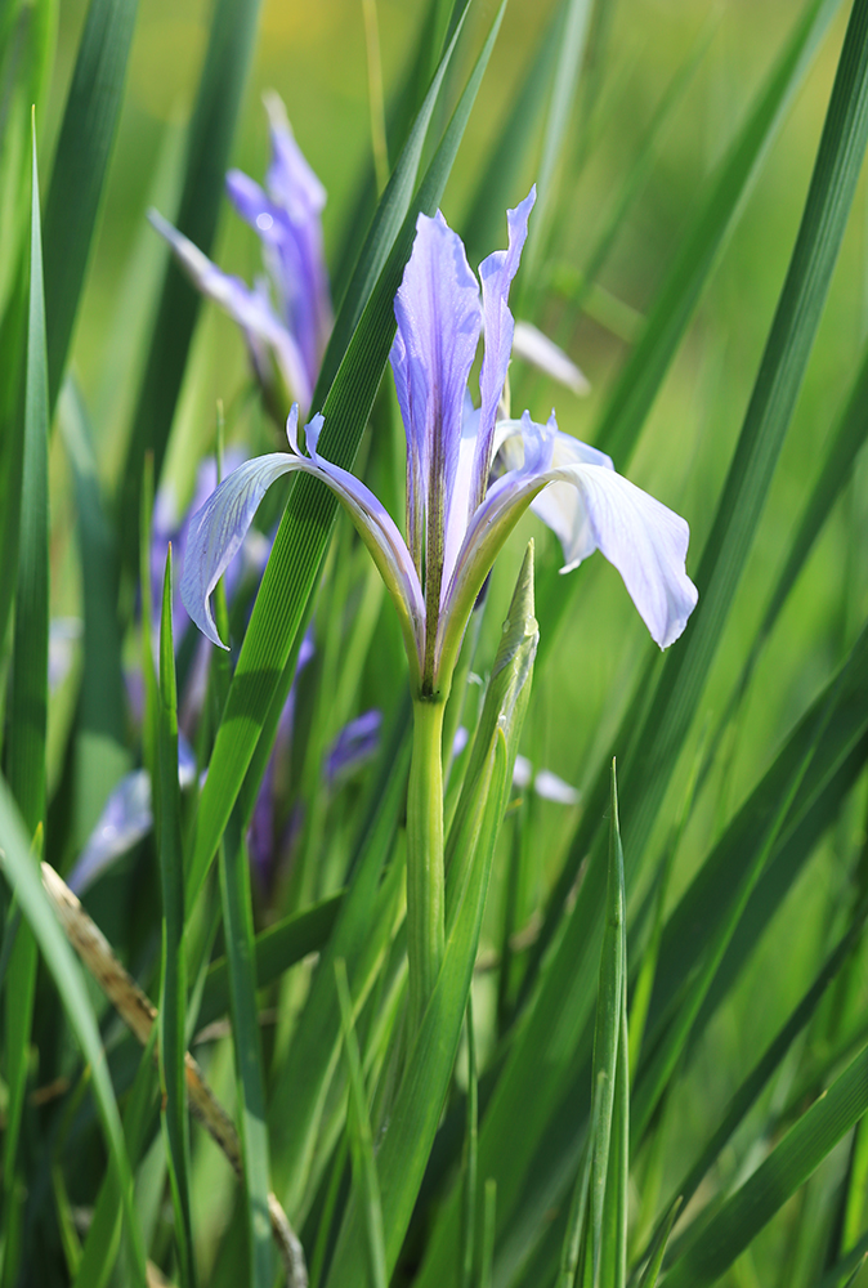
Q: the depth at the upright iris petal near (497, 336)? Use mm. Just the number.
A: 171
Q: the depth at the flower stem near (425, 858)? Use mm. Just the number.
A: 175
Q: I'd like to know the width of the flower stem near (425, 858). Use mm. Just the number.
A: 4
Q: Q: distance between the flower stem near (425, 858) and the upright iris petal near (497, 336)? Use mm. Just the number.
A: 68
